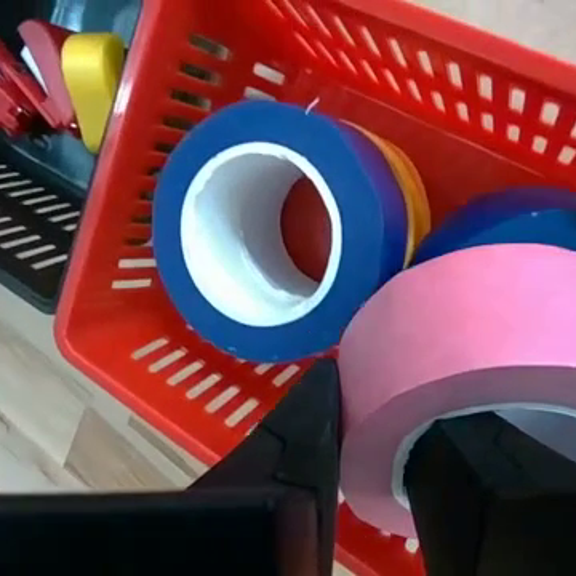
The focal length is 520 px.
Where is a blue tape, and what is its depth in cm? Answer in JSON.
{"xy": [220, 247], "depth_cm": 13.8}
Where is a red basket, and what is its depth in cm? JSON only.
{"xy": [500, 117], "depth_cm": 12.2}
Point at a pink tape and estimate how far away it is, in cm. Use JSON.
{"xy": [508, 330], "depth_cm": 7.3}
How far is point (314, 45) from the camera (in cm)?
14.2
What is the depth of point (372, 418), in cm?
7.9
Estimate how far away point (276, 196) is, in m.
0.159
